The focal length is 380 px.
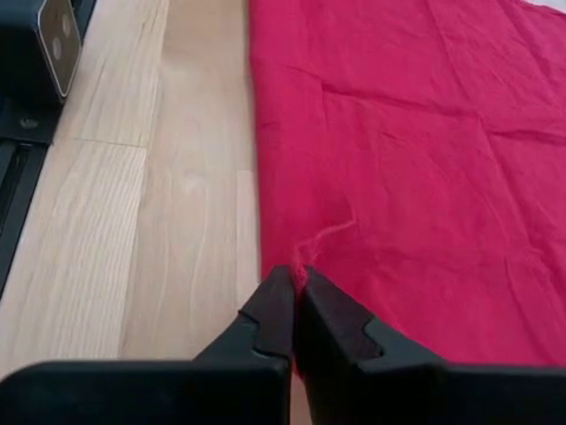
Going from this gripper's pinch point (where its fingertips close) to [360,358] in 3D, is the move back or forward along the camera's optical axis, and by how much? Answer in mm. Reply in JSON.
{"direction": "back", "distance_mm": 49}

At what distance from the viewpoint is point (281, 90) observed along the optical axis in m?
0.23

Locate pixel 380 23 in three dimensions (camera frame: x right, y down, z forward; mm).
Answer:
(76, -149, 307)

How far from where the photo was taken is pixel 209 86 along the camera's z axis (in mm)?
224

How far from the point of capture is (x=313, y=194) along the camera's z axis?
19.3 centimetres

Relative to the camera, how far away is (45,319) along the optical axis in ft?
0.45

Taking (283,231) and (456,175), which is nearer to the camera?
(283,231)

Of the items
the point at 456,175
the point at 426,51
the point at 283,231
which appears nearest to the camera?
the point at 283,231

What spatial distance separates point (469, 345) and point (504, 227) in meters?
0.08

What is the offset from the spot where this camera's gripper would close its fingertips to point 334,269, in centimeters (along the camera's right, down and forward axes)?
(1.9, 0.7, 6.7)

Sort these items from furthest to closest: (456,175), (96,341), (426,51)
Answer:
1. (426,51)
2. (456,175)
3. (96,341)

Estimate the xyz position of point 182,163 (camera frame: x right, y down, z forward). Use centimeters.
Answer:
(-5.1, -2.5, 19.1)

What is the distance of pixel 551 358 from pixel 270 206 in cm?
14.8

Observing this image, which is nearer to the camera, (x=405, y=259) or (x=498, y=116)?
(x=405, y=259)

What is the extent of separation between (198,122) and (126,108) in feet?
0.12

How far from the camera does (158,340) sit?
0.481 feet

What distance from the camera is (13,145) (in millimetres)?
167

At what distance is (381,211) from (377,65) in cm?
12.8

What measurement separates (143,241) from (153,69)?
109 mm

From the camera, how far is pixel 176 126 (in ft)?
0.66

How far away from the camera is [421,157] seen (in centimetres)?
23.6

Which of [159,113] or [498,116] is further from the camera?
[498,116]

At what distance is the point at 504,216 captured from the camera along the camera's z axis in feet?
0.74

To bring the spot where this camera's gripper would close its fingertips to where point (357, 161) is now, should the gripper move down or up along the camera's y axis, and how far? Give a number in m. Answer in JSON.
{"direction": "up", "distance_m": 0.048}

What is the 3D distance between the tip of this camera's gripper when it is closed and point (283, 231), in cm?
7.1

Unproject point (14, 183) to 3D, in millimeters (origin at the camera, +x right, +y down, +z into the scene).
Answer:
(-117, -13, 159)
